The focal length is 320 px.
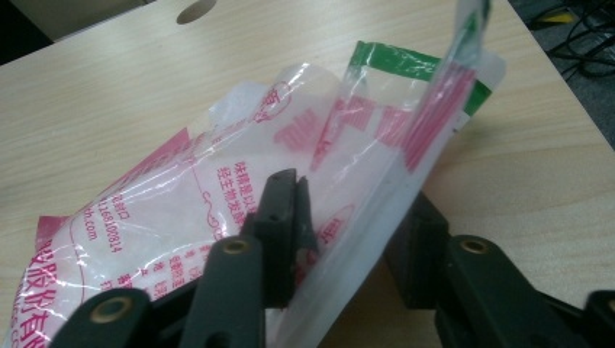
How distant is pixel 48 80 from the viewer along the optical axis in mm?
396

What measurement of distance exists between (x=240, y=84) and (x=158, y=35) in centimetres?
19.6

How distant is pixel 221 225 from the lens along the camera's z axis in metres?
0.123

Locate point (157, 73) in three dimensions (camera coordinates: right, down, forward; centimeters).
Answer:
(-13.6, -9.4, 28.7)

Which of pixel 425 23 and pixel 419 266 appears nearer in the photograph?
pixel 419 266

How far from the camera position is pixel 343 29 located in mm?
216

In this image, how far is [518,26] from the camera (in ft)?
0.528

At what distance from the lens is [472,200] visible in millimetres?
123

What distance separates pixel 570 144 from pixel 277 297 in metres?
0.126

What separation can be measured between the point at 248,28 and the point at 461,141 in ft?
0.687

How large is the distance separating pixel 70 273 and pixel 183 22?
313 mm

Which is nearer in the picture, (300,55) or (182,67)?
(300,55)

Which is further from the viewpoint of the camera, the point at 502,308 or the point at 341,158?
the point at 341,158

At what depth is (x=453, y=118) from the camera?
0.075 m

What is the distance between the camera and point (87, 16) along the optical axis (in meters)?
1.684

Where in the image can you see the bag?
(218, 196)

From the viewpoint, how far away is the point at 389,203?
7.6cm

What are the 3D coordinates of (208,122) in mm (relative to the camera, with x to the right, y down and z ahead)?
(-65, -35, 209)
